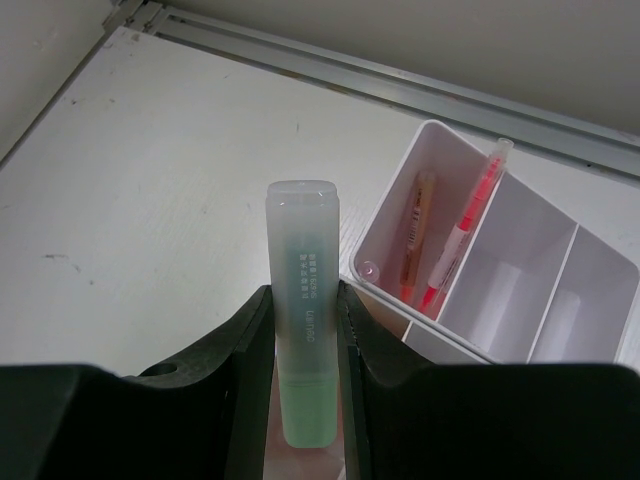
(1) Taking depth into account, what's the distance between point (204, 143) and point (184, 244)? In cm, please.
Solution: About 10.5 cm, straight-line.
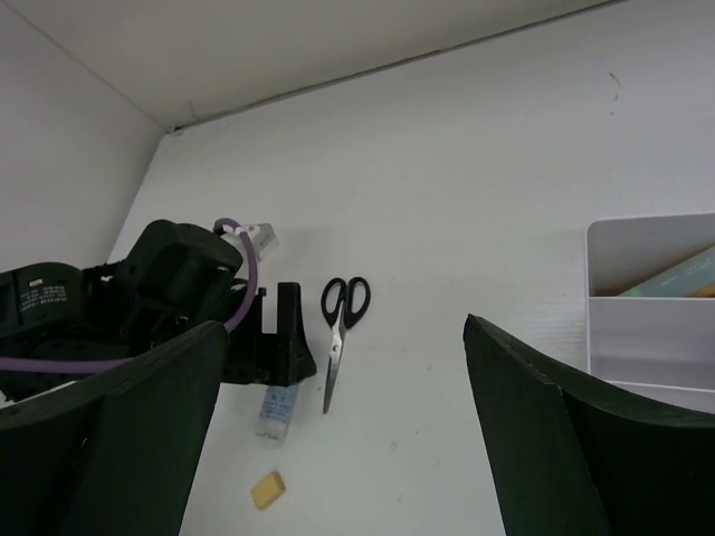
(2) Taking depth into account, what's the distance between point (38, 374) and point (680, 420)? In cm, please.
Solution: About 33.0 cm, straight-line.
